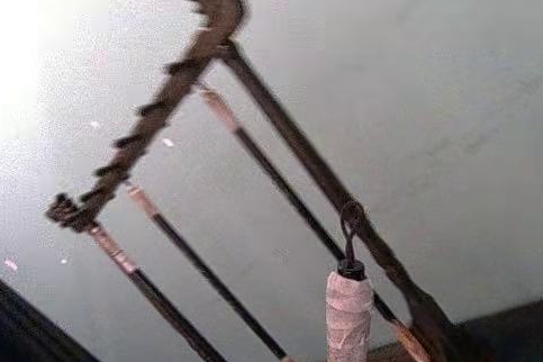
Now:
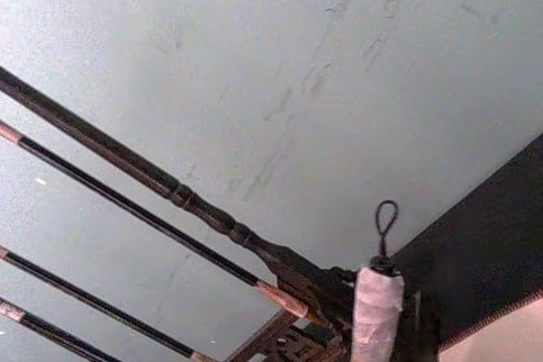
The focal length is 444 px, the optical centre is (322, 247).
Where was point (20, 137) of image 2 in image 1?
[238, 126]
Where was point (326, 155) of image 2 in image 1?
[455, 208]
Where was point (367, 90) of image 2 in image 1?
[522, 164]
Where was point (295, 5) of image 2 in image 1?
[489, 68]
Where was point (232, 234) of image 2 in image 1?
[389, 269]
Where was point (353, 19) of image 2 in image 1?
[539, 98]
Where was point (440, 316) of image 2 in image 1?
out of view
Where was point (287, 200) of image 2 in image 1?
[397, 235]
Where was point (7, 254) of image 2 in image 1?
[157, 214]
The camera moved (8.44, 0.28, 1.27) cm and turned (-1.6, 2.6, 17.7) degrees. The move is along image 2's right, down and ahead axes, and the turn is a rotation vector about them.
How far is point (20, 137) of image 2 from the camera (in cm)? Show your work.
In image 1: (238, 126)
Lens distortion: small
Without the rotation = (238, 126) rotated by (1.6, -2.6, -17.7) degrees = (181, 146)
Shift in x = 181 - 20 = 161 px
Pixels from centre = 181 - 322 = -141 px
Depth = (focal length * move right - pixels from centre * move ahead) / shift = (444 * 8.44 - (-141) * 1.27) / 161 = (3747.36 - (-179.07)) / 161 = 3926.43 / 161 = 24.4 cm
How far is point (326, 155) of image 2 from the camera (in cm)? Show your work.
In image 1: (455, 208)
Lens distortion: small
Without the rotation = (455, 208) rotated by (1.6, -2.6, -17.7) degrees = (414, 161)
Shift in x = 414 - 326 = 88 px
Pixels from centre = 414 - 322 = 92 px
Depth = (focal length * move right - pixels from centre * move ahead) / shift = (444 * 8.44 - 92 * 1.27) / 88 = (3747.36 - 116.84) / 88 = 3630.52 / 88 = 41.3 cm
